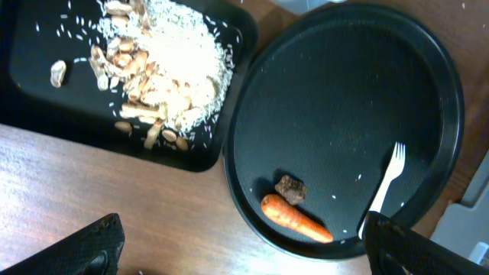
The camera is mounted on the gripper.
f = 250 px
<question>Estimate the distance from the fingertips to the orange carrot.</question>
<answer>0.261 metres</answer>
